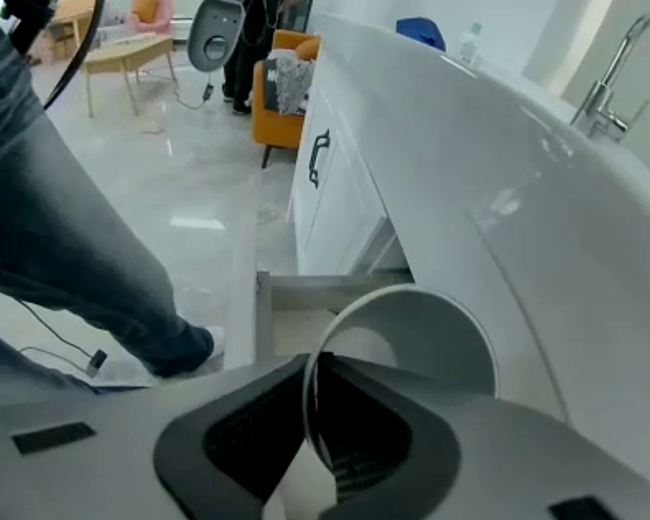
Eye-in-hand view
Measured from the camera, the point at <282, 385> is 8.5 cm away.
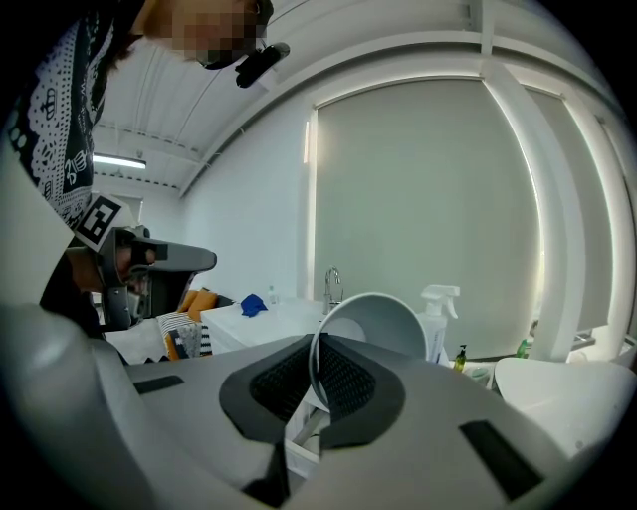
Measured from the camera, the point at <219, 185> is 171.7 cm away.
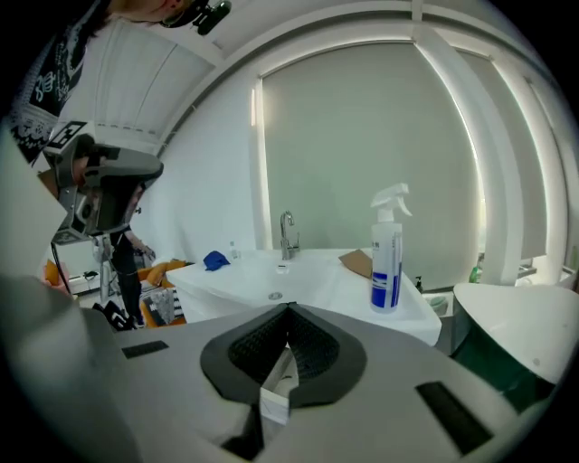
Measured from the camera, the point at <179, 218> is 150.5 cm away.
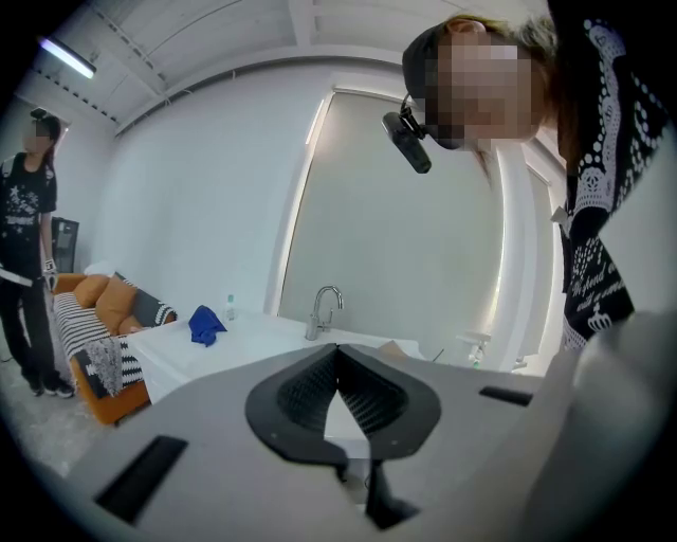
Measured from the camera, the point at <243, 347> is 49.6 cm away.
